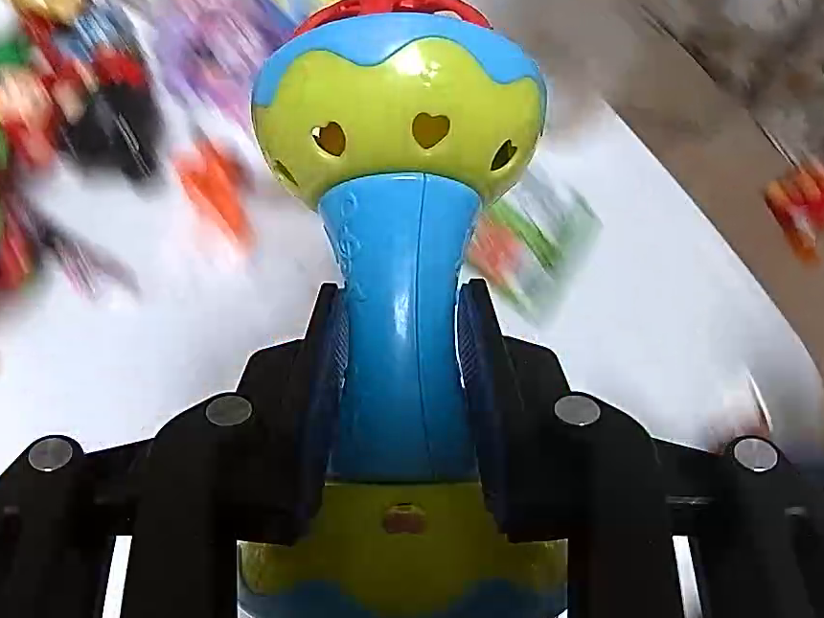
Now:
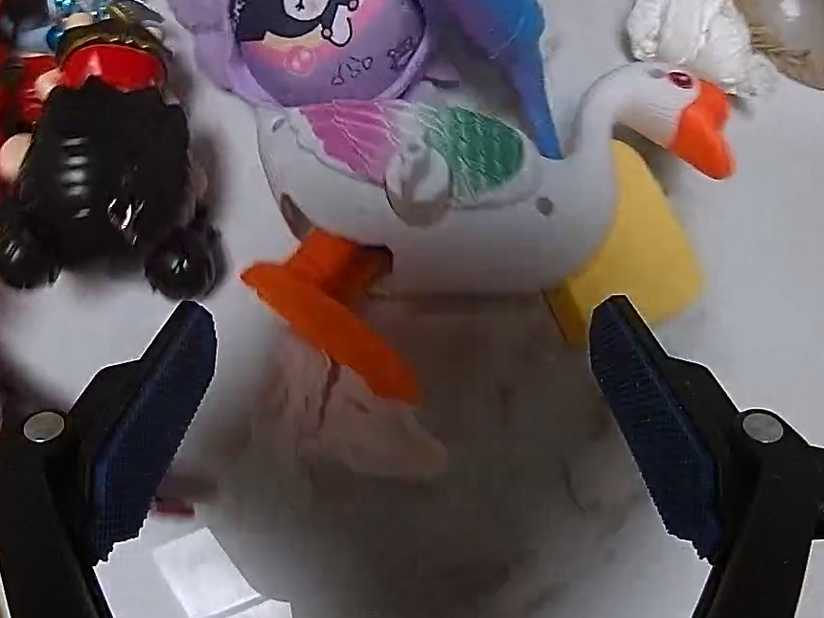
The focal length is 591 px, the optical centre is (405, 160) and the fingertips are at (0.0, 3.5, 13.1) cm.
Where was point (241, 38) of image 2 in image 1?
[188, 69]
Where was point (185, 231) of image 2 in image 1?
[153, 157]
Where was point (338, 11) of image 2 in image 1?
[239, 62]
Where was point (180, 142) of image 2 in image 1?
[154, 114]
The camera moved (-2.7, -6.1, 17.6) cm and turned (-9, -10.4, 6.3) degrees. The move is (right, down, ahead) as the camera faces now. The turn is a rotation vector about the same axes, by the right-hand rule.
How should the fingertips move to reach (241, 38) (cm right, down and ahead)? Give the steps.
Same point in image 1: (188, 69)
Lens distortion: too large to triangulate
Depth ≈ 16.9 cm
Right of the camera ≈ -4.9 cm
Down from the camera ≈ -3.6 cm
Offset = (right, down, depth) − fingertips = (-4.9, -3.6, 16.9) − (0.0, 3.5, 13.1) = (-4.9, -7.1, 3.8) cm
Between the fingers? no
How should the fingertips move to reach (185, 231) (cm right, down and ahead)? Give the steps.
Same point in image 1: (153, 157)
Lens distortion: small
Without the rotation = (153, 157) rotated by (9, 10.4, -6.3) degrees = (266, 87)
Disparity in y = 87 − 231 = -144 px
Pixels from centre = 87 − 160 = -73 px
Depth = (focal length × move down − pixels from centre × move ahead) ÷ disparity = (591 × (-6.1) − (-73) × 17.6) ÷ (-144) = (-3605.1 − (-1284.8)) ÷ (-144) = -2320.3 ÷ (-144) = 16.1 cm
Right of the camera ≈ -6.4 cm
Down from the camera ≈ 2.1 cm
Offset = (right, down, depth) − fingertips = (-6.4, 2.1, 16.1) − (0.0, 3.5, 13.1) = (-6.4, -1.4, 3.0) cm
Between the fingers? no
